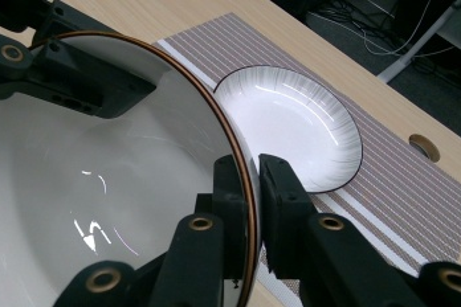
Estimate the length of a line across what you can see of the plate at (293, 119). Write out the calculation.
Actual size ≈ 18.0 cm
Edges: (224, 79), (357, 166)
Apparent size = √((357 - 224)² + (166 - 79)²) = 159 px
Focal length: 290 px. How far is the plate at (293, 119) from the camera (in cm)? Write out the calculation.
Depth = focal length · actual size / apparent size = 290 · 18.0 / 159 = 32.8 cm
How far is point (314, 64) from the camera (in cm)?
45.8
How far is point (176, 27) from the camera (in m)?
0.42
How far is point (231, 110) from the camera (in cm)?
34.1
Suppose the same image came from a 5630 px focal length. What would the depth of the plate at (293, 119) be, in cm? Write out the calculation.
Depth = focal length · actual size / apparent size = 5630 · 18.0 / 159 = 637.4 cm
